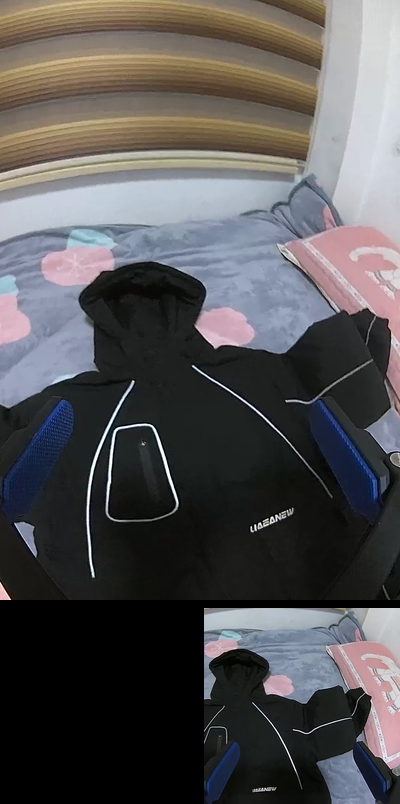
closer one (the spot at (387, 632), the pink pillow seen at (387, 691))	the pink pillow seen at (387, 691)
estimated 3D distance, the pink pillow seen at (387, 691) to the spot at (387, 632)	45.1 cm
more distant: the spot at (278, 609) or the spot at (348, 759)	the spot at (278, 609)
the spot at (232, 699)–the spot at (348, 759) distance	49.0 cm
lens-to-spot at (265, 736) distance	45.1 cm
